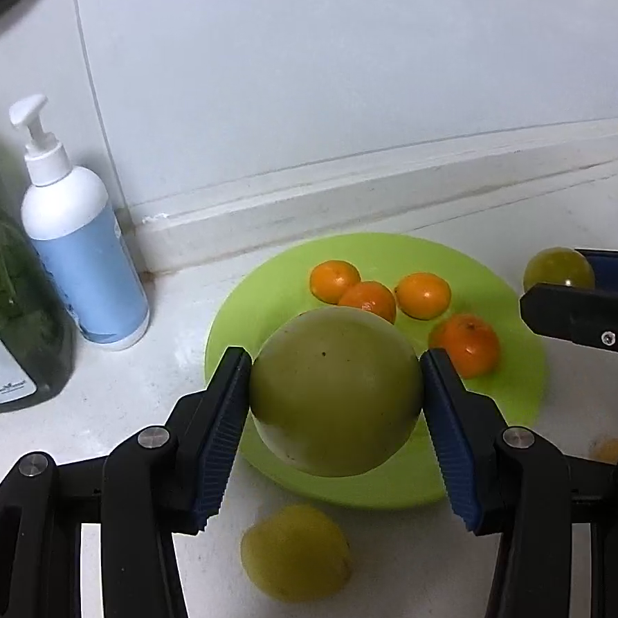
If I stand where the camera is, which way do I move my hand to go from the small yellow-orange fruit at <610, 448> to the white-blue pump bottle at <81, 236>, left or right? left
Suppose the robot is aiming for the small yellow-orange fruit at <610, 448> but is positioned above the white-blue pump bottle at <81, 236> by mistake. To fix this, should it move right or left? right
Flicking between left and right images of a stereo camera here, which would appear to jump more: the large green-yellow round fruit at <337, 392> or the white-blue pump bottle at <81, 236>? the large green-yellow round fruit
